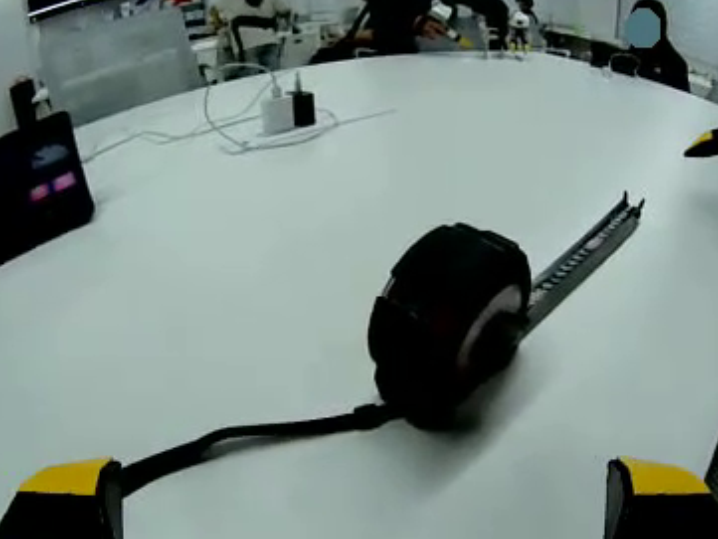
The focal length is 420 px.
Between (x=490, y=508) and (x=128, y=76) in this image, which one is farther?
(x=128, y=76)

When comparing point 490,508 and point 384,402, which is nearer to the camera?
point 490,508

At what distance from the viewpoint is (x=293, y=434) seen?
194mm

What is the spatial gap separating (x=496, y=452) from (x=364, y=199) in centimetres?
27.7

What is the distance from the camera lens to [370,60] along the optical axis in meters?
1.237

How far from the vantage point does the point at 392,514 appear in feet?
0.520

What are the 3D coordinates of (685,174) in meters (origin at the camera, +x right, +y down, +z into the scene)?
(0.485, -0.144, 0.476)

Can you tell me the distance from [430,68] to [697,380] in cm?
112.2

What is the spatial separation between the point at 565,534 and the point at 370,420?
109mm

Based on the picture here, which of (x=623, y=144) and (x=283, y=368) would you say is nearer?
(x=283, y=368)

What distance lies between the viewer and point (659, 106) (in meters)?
0.888

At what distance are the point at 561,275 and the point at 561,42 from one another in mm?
4839

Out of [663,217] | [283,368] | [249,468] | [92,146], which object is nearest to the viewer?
[249,468]

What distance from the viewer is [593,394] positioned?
0.202 m

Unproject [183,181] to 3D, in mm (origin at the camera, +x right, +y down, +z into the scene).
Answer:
(-210, -105, 466)

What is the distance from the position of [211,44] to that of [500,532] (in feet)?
11.795

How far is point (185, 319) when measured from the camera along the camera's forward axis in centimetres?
26.8

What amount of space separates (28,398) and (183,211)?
0.805 ft

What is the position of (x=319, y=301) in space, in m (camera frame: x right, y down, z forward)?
(-0.027, 0.021, 0.281)

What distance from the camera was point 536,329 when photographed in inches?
9.78

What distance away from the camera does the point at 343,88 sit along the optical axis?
33.93 inches

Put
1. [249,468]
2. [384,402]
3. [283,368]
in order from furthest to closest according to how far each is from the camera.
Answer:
1. [283,368]
2. [384,402]
3. [249,468]

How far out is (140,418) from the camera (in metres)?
0.200
